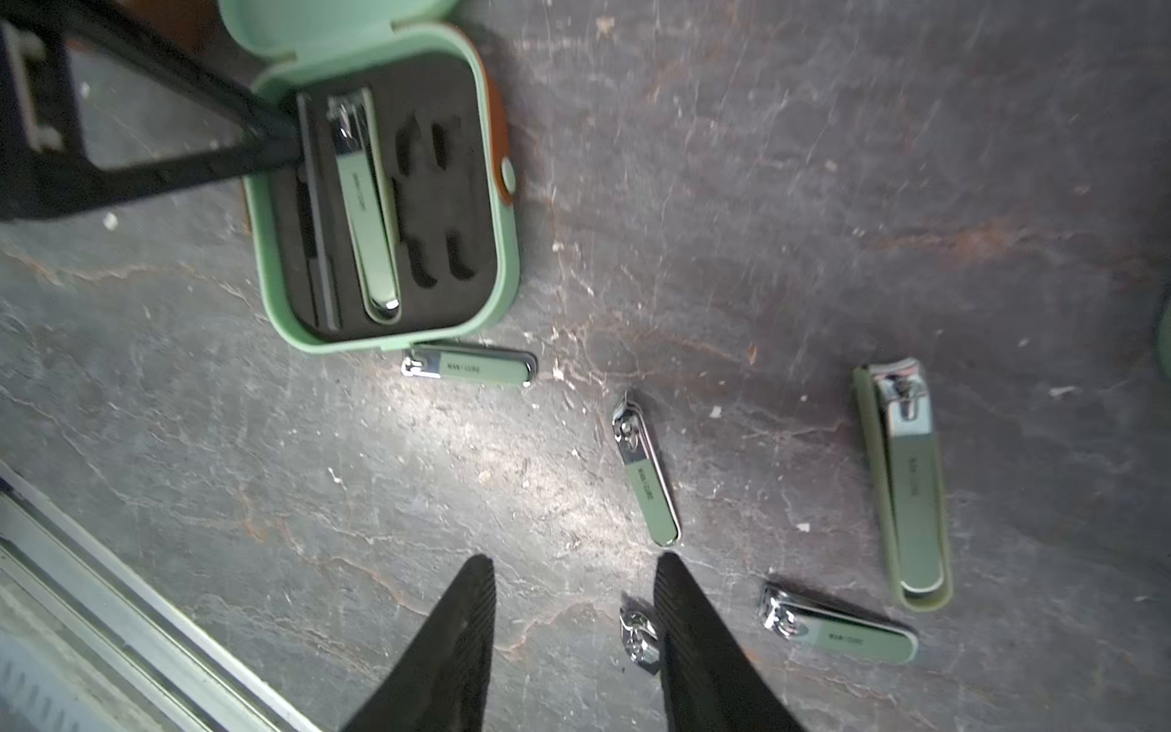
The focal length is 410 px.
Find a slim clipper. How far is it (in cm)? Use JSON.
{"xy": [469, 369], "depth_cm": 17.9}
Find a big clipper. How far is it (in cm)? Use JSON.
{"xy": [908, 483], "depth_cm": 14.6}
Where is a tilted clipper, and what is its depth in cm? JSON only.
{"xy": [645, 476], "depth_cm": 17.0}
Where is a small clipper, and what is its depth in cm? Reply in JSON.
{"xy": [638, 635], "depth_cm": 17.4}
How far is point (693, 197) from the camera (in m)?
0.159
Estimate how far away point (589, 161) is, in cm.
16.5
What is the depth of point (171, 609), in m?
0.218
